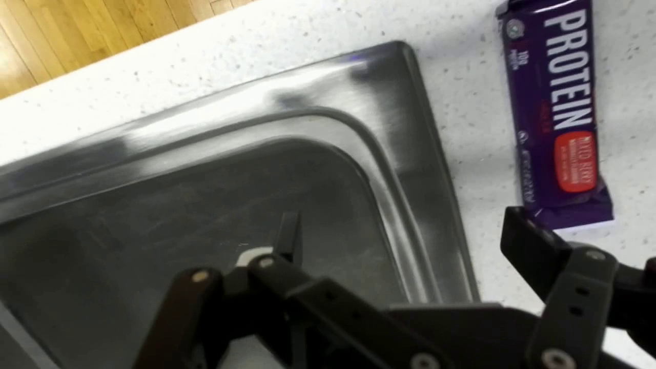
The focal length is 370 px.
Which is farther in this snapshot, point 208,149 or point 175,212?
point 175,212

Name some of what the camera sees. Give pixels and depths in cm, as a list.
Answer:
- packet [553,107]: 19.7 cm

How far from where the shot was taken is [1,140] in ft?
0.860

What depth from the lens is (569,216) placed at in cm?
22.2

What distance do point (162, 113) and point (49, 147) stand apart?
9.4 centimetres

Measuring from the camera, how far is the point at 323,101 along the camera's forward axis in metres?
0.220

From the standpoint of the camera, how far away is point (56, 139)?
0.841 feet

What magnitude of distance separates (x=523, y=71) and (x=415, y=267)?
145mm

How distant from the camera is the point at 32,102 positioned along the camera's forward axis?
24.7 cm

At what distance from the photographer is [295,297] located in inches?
3.61

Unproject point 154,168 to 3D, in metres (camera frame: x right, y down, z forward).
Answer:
(-0.123, -0.008, 0.261)

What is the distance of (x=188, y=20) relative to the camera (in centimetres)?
107.7

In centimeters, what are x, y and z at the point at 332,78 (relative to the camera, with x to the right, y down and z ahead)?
(0.1, -5.8, 21.3)

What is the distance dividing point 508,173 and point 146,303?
1.510 ft

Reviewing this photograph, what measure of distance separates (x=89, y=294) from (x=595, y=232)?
19.21 inches

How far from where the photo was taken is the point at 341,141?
23.5 centimetres

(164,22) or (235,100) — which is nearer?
(235,100)

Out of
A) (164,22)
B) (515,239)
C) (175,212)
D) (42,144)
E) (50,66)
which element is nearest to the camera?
(515,239)
